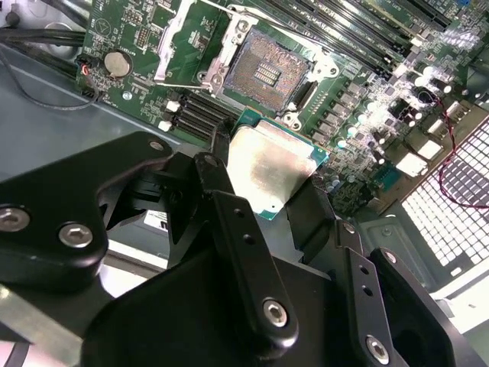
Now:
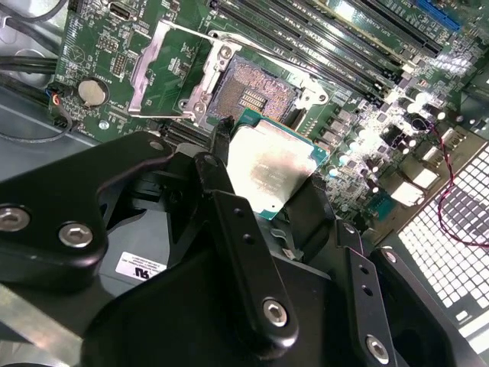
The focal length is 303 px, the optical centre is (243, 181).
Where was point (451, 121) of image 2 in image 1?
[457, 95]
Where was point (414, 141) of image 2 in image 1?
[420, 114]
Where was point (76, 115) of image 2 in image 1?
[101, 86]
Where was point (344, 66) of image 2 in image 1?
[355, 40]
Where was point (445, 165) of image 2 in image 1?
[449, 137]
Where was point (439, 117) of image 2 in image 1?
[445, 90]
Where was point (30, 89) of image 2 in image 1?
[59, 61]
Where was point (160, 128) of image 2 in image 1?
[180, 98]
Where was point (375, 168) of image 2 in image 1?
[382, 140]
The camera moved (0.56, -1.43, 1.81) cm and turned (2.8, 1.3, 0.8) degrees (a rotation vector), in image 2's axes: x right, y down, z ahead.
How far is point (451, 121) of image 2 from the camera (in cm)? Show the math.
In image 1: (457, 95)
Lens distortion: small
With the camera's turn undone = (457, 95) rotated by (-2.8, -1.3, -0.8) degrees = (443, 109)
Parallax in y = 109 − 121 = -12 px
Pixels from centre = 109 − 181 = -72 px
Depth = (focal length × move down − pixels from centre × move ahead) ÷ parallax = (303 × (-1.43) − (-72) × 1.81) ÷ (-12) = (-433.29 − (-130.32)) ÷ (-12) = -302.97 ÷ (-12) = 25.2 cm
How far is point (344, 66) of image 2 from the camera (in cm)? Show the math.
In image 1: (355, 40)
Lens distortion: small
With the camera's turn undone = (355, 40) rotated by (-2.8, -1.3, -0.8) degrees = (343, 57)
Parallax in y = 57 − 66 = -9 px, too small to triangulate
Estimated depth ≈ 22.4 cm
